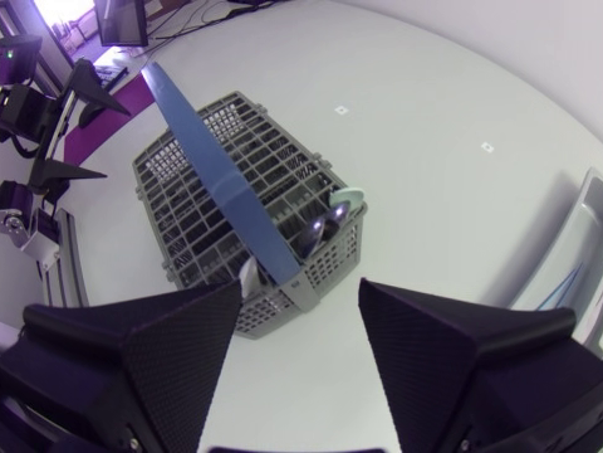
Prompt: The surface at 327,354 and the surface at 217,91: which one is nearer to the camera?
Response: The surface at 327,354.

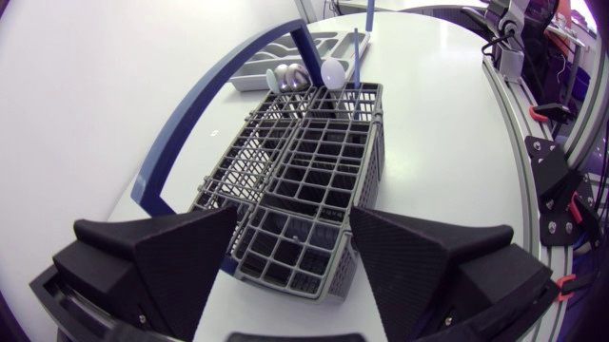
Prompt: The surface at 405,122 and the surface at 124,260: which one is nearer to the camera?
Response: The surface at 124,260.

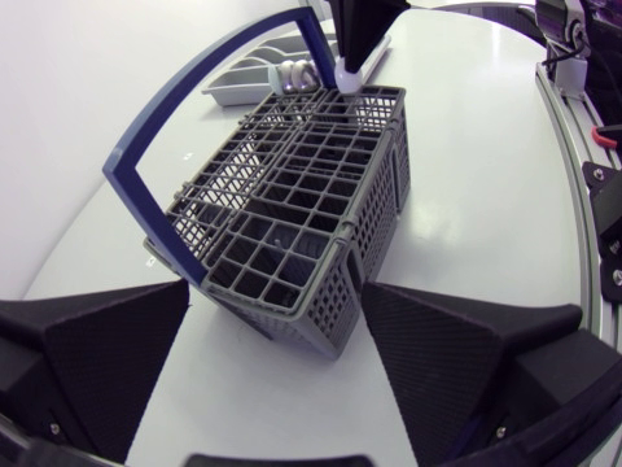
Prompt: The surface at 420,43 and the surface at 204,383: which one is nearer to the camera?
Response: The surface at 204,383.

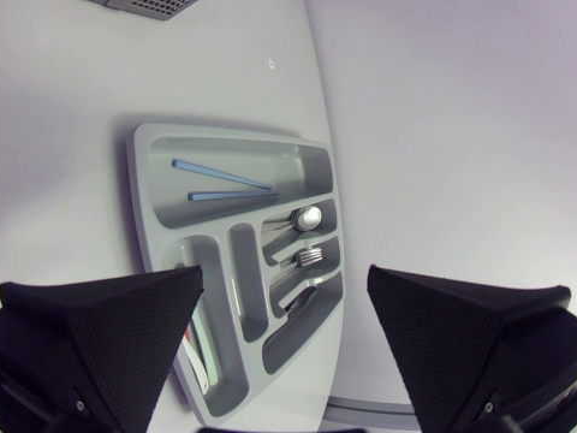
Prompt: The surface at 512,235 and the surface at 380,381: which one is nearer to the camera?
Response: The surface at 512,235.

